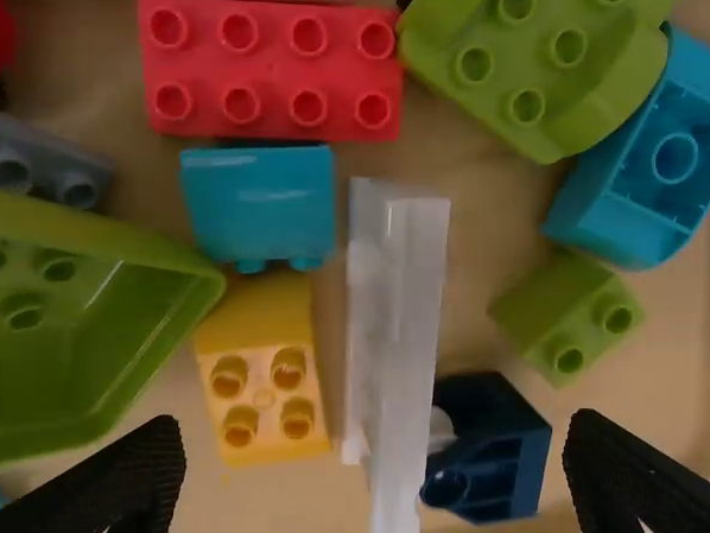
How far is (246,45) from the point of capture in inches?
4.41

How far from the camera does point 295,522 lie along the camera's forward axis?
0.559 feet

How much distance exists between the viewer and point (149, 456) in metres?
0.082

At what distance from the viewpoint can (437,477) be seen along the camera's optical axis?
12.7cm

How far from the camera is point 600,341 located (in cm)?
12.1

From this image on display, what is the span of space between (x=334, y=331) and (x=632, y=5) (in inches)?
4.61

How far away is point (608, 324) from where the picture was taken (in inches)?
4.76

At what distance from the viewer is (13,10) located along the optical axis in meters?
0.116

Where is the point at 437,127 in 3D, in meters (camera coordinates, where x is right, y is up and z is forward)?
(0.024, 0.040, 0.132)

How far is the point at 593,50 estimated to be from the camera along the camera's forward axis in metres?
0.107

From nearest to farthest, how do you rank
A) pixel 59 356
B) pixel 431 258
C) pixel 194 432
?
pixel 431 258
pixel 59 356
pixel 194 432

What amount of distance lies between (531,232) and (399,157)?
4.8 cm

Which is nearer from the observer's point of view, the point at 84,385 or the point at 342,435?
the point at 84,385

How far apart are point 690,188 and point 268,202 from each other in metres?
0.112

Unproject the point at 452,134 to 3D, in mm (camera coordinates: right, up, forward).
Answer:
(28, 38, 133)

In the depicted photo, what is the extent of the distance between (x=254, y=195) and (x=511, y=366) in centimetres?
10.3

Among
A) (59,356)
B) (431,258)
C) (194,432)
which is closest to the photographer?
(431,258)

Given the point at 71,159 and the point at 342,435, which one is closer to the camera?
the point at 71,159

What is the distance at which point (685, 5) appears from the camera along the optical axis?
126 mm

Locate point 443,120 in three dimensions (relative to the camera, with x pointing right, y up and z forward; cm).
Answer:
(2.5, 4.2, 13.1)

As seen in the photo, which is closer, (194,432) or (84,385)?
(84,385)

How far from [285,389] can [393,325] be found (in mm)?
37

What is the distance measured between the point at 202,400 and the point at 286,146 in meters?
0.088
